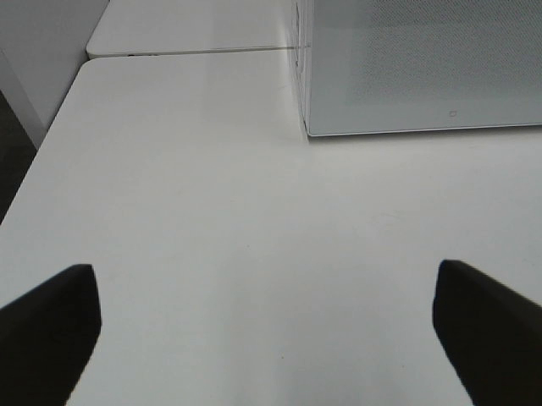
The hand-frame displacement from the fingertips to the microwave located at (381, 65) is 12.2 centimetres to the right, 3.3 centimetres up and 35.0 centimetres forward.
